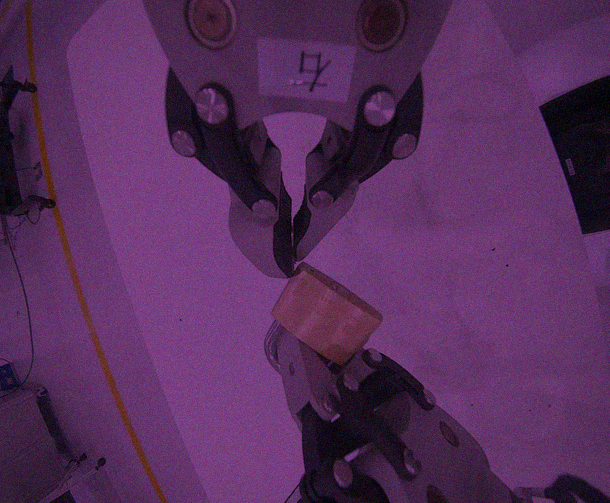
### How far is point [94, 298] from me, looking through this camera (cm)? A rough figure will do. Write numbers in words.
one hundred fifty-two centimetres

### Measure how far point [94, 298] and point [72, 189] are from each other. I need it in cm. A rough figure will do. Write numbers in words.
seventy-six centimetres

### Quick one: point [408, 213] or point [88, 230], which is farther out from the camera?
point [88, 230]

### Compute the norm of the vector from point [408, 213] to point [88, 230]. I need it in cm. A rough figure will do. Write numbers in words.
one hundred ninety-six centimetres

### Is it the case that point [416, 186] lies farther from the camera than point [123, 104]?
no

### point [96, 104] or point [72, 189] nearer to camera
point [96, 104]

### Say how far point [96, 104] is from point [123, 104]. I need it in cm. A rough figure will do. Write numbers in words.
seven centimetres

